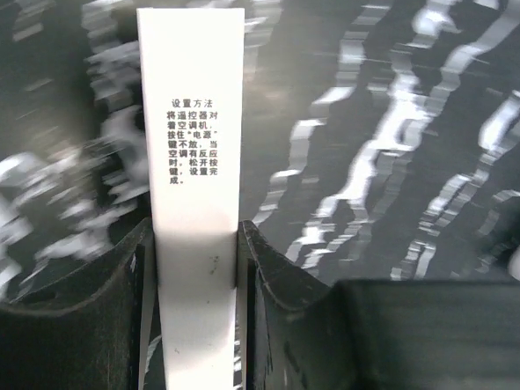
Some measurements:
fingertip distance (the thin white plastic strip @ (192, 38)) = 72 mm
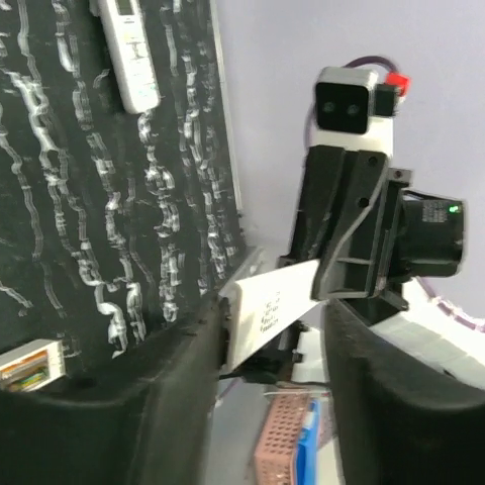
fingertip distance (the white remote control) = 386 mm
